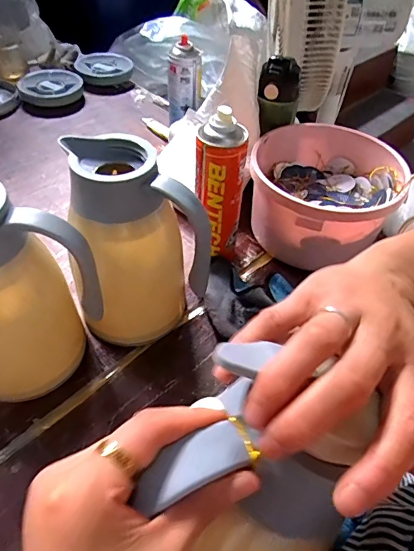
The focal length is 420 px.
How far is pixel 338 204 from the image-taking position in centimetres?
61.6

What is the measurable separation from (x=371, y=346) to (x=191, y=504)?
10.9 cm

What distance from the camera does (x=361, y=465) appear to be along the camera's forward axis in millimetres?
174

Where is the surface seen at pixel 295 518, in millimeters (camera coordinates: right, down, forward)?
(45, 122, 209)

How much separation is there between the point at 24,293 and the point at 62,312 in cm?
6.5

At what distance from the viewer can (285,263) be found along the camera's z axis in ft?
2.12

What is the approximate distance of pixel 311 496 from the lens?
0.20 meters

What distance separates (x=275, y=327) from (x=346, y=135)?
548mm

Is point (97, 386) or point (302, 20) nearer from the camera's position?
point (97, 386)

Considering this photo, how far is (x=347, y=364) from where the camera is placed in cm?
18.3

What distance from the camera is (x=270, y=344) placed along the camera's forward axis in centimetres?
21.3

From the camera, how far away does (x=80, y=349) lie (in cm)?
51.1

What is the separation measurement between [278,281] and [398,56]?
6.550ft

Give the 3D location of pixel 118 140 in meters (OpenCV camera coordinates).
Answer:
(-0.092, -0.141, 0.440)

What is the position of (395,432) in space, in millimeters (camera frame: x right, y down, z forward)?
(80, 67, 178)

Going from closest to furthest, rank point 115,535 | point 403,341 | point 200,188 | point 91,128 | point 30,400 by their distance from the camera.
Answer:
point 115,535 → point 403,341 → point 30,400 → point 200,188 → point 91,128

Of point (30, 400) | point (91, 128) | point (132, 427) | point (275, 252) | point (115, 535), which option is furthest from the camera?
point (91, 128)

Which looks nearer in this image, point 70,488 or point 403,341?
point 70,488

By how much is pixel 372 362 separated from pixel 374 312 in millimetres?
36

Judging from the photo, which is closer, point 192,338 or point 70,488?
point 70,488

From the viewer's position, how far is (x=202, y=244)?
43.5 centimetres

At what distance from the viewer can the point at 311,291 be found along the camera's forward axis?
23.6 centimetres

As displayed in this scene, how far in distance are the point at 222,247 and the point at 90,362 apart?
24.1 centimetres
